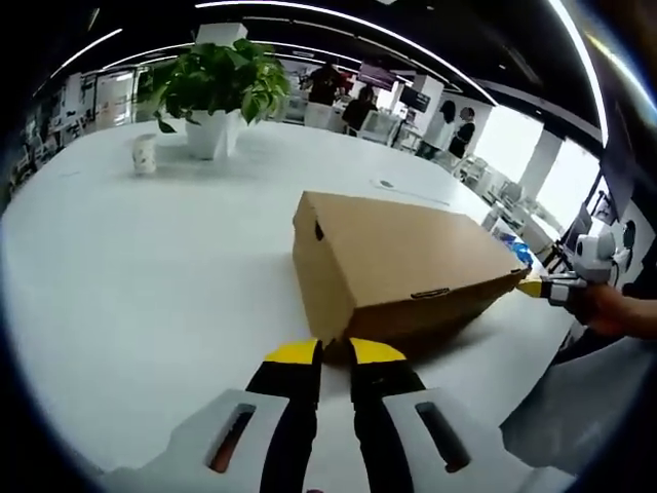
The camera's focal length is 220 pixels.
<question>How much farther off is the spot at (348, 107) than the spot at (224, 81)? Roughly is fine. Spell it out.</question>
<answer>seven feet</answer>
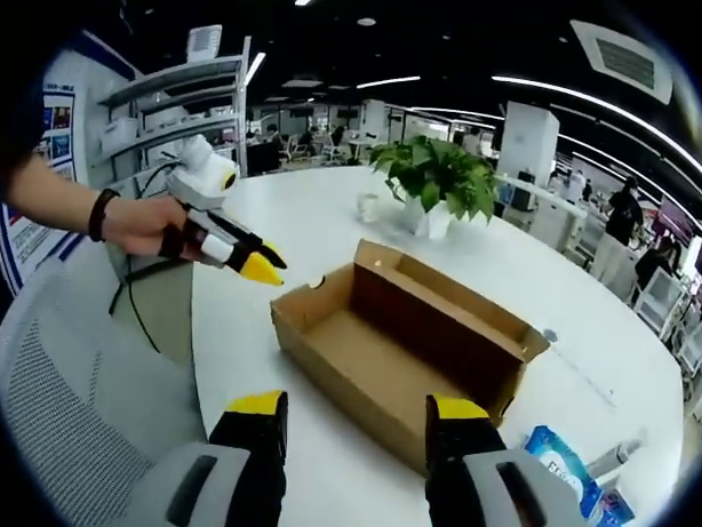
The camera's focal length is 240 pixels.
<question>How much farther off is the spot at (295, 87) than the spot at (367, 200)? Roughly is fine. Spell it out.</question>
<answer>fourteen feet</answer>
